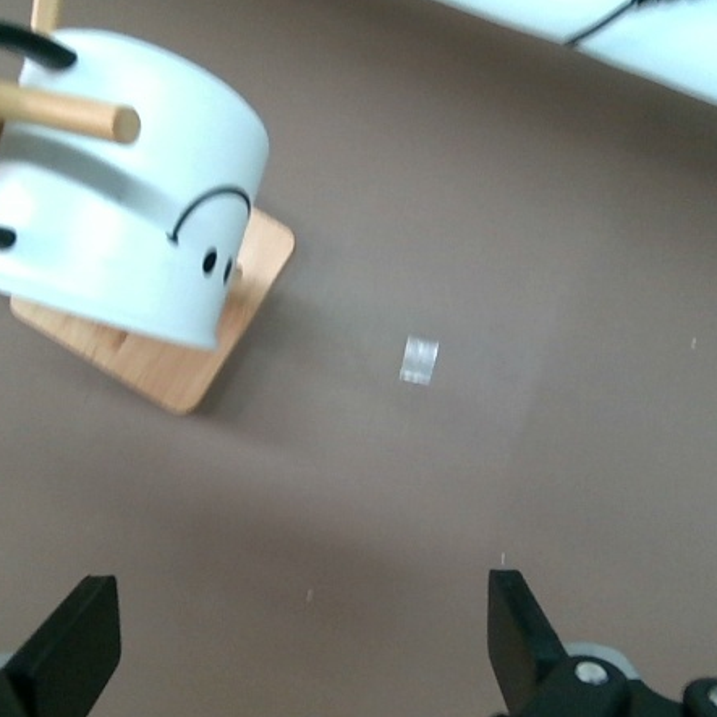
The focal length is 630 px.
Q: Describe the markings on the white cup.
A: It has black oval dots and a curved black line, resembling a simple cartoon face.
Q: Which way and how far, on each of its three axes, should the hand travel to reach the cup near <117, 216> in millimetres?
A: Relative to the jaws and in their own frame, the cup near <117, 216> is 60 millimeters to the left, 100 millimeters up and 36 millimeters forward.
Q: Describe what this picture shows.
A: A white cup with black drawn details sits by wooden pegs above a wooden base on a brownish surface, with a small shiny silvery piece nearby and black gripper fingers at the bottom edge.
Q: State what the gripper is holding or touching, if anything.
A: The gripper is not holding or touching anything.
